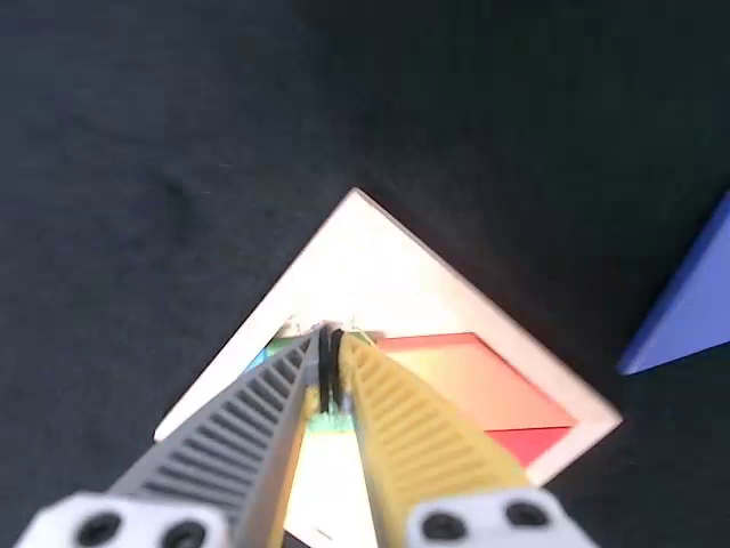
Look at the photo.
Prompt: How far is point <376, 233> from me, looking through this camera?
Response: 0.165 m

Prompt: How far is point <656, 31> from me, looking through this camera?
Response: 0.145 m

Prompt: How far is point <196, 159> from me, looking through this camera?
Response: 0.163 m

